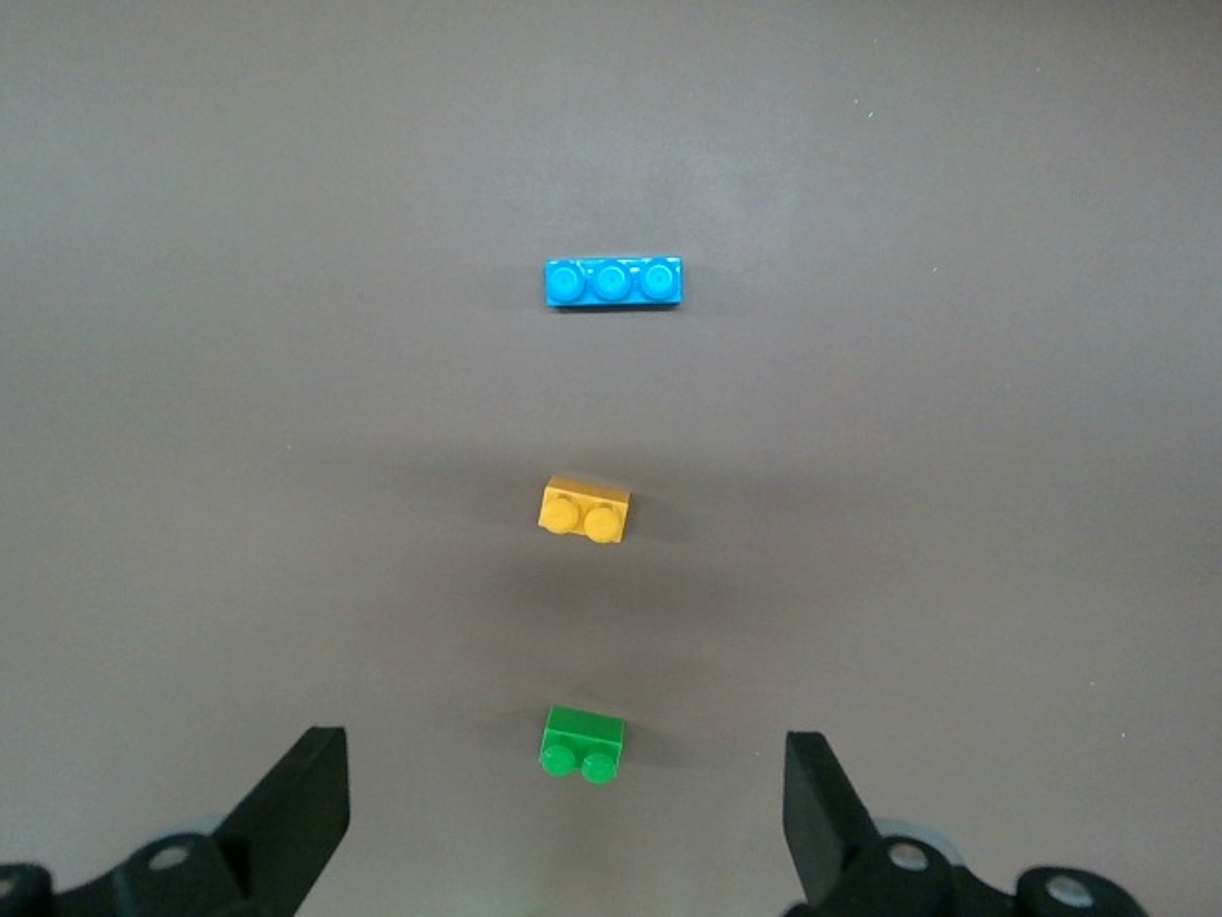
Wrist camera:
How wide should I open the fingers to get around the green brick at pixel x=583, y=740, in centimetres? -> 6.3 centimetres, roughly.
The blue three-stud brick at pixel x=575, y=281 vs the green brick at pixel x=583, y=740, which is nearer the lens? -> It looks like the blue three-stud brick is nearer.
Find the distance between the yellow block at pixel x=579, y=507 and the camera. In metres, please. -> Close to 0.545 metres.
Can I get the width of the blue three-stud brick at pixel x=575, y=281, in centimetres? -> About 3.1 centimetres, judging by the image.
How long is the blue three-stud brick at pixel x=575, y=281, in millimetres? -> Somewhere around 93 millimetres.
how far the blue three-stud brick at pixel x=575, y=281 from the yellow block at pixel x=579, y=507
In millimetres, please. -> Straight line: 161 millimetres.
